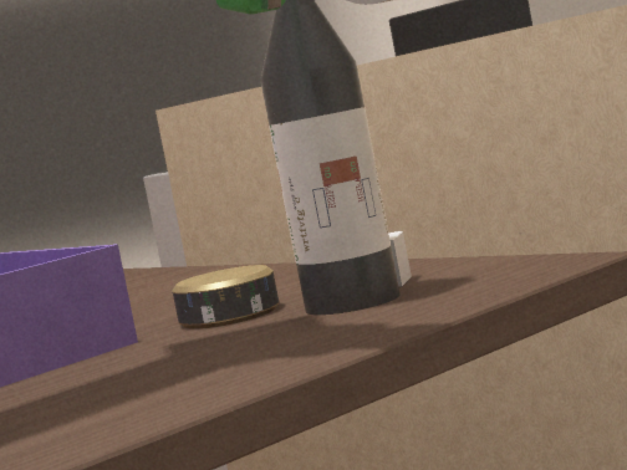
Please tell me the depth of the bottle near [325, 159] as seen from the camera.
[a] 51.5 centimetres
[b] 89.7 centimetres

b

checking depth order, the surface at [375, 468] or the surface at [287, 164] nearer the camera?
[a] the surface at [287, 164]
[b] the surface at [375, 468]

a

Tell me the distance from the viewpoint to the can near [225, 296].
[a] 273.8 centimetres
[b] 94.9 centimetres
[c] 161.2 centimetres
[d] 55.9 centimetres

b

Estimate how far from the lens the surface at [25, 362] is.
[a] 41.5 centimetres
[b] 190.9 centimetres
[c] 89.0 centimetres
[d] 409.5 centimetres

c

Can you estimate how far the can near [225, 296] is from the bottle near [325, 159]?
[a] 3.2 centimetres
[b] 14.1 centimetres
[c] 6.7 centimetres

b

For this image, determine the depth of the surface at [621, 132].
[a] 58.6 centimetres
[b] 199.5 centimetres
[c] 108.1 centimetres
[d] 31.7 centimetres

c

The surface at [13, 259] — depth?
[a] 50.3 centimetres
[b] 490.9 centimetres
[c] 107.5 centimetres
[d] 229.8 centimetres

c

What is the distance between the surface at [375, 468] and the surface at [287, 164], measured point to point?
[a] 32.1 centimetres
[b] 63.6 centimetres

b

